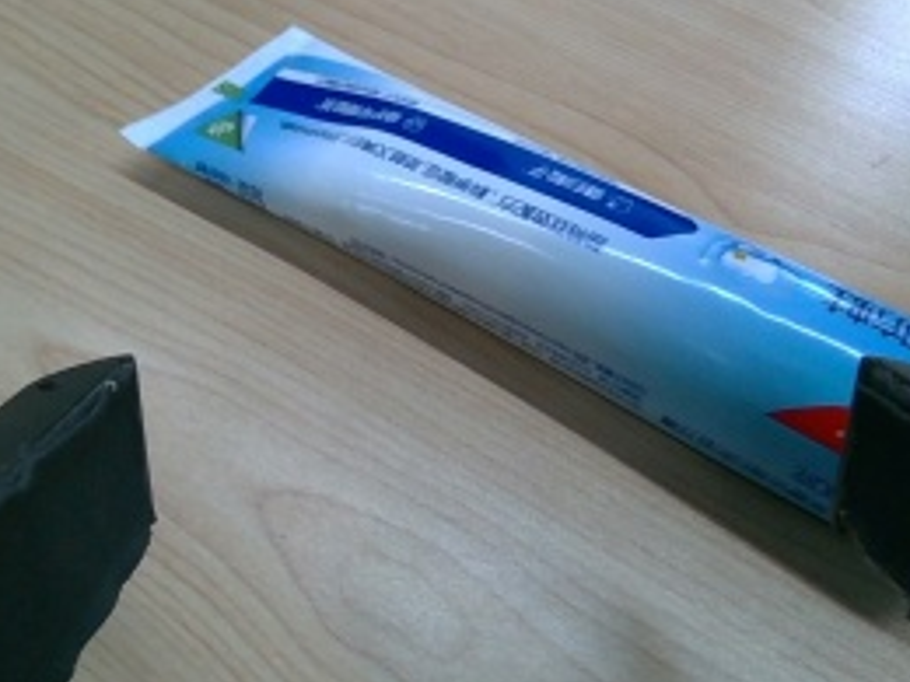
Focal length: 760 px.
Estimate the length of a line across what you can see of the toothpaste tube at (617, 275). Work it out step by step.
Actual size ≈ 3.6 cm
Edges: (572, 373), (653, 199)
Size in the image = sqrt((653 - 572)^2 + (373 - 199)^2) = 192 px
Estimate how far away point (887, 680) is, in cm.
12.7
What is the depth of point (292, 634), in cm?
12.6
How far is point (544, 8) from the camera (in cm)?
23.2
